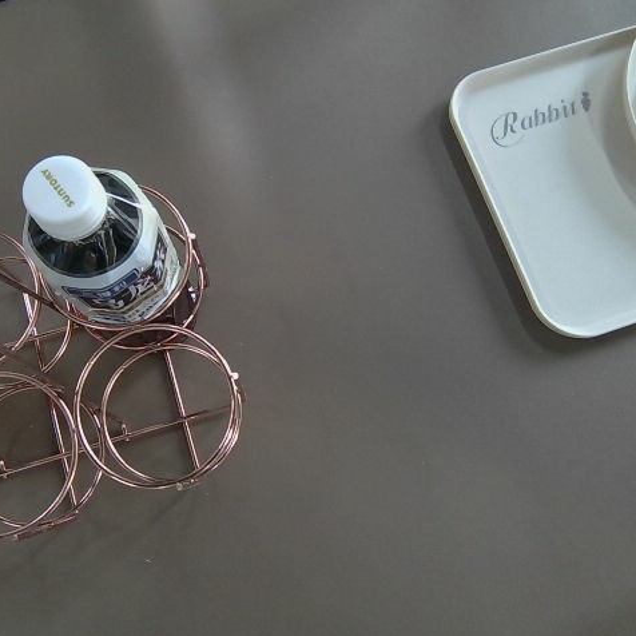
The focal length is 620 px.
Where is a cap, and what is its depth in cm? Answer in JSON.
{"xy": [66, 199], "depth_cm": 24.6}
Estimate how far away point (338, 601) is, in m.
0.409
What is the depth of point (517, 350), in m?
0.445
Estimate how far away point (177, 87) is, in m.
0.500
